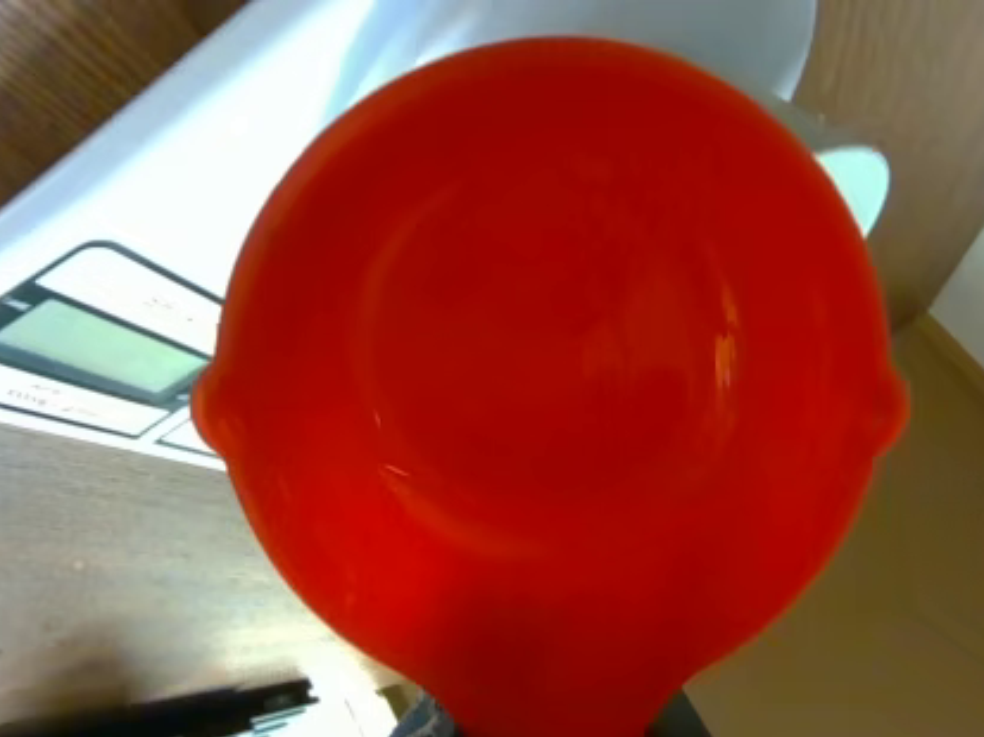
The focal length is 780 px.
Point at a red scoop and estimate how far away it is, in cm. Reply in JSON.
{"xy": [550, 402], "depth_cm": 9.4}
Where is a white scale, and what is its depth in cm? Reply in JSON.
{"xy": [41, 331], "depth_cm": 16.1}
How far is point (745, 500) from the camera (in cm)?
9.3
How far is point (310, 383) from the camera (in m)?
0.09
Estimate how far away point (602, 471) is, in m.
0.09
